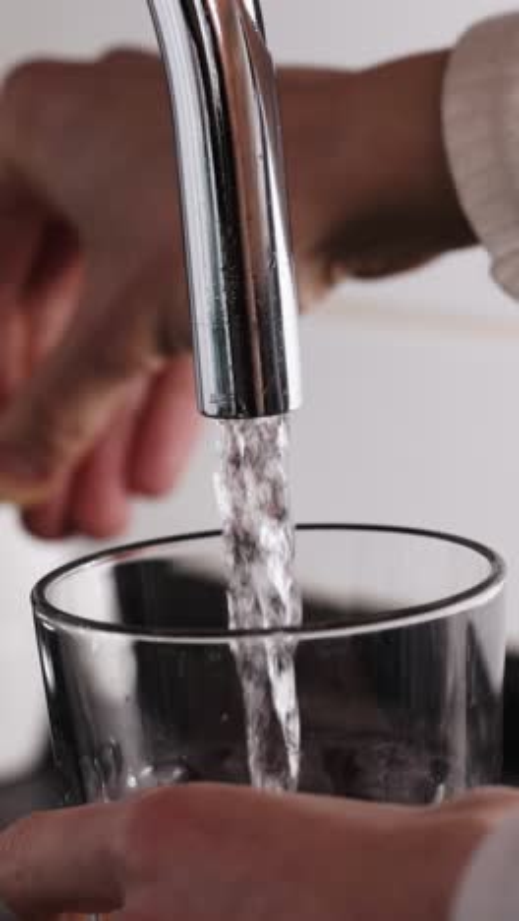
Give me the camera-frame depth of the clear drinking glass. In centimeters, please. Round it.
46 centimeters

